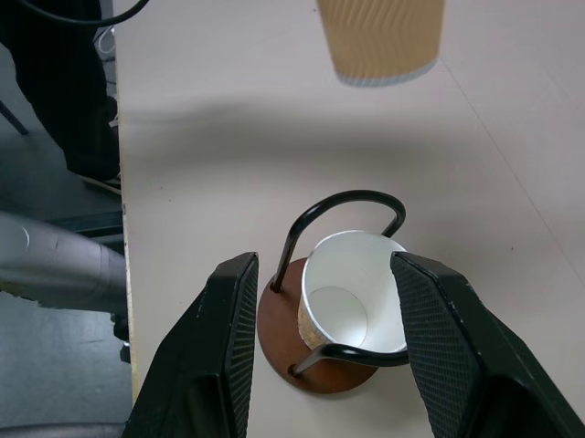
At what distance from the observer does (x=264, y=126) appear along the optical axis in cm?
36.8

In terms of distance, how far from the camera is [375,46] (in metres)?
0.171

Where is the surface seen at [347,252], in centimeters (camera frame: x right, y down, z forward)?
(3.9, 2.2, 23.9)

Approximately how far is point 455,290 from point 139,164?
0.323 m

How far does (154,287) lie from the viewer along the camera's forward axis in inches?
11.35

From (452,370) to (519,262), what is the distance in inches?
12.65

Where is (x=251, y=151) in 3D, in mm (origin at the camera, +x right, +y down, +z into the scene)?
(-36, -66, 353)

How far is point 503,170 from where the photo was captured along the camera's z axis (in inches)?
14.92

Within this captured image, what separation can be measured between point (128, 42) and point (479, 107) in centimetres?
41.0

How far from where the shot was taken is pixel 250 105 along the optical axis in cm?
37.9

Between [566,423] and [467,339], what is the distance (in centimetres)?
1.8

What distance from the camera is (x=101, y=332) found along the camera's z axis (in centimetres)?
95.6

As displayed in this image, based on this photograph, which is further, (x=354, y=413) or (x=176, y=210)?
(x=176, y=210)

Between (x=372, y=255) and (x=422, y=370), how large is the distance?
15.4 centimetres

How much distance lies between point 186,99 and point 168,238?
0.516 feet

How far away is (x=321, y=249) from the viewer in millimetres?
221

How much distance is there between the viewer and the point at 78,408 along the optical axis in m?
0.879

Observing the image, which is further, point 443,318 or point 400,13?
point 400,13

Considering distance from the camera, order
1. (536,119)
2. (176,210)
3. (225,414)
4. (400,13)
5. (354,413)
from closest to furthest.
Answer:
1. (225,414)
2. (400,13)
3. (354,413)
4. (176,210)
5. (536,119)

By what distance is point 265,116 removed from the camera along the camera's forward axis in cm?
37.4

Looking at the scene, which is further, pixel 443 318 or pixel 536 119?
pixel 536 119

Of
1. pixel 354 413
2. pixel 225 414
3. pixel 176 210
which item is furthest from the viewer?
pixel 176 210

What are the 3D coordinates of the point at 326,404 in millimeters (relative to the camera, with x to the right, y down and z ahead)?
(28, 134, 259)
